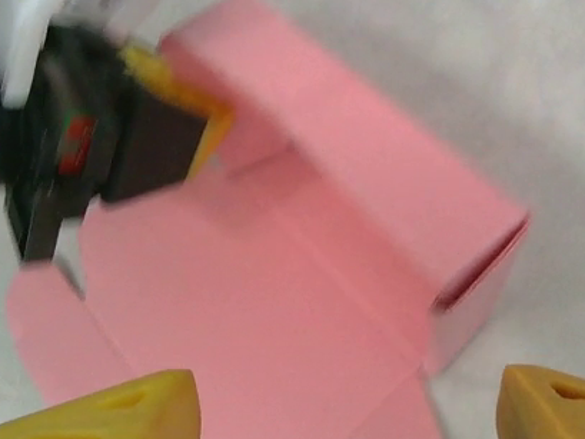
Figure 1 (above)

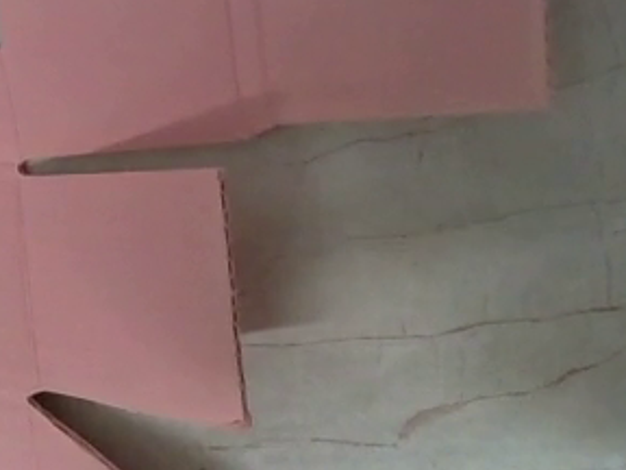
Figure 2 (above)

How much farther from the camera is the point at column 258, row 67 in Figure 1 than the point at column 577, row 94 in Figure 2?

4.1 inches

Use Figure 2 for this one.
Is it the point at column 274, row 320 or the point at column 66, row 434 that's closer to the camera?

the point at column 274, row 320

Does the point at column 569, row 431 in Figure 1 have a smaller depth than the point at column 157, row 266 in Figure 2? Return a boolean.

true

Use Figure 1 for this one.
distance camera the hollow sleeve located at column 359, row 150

7.3 inches

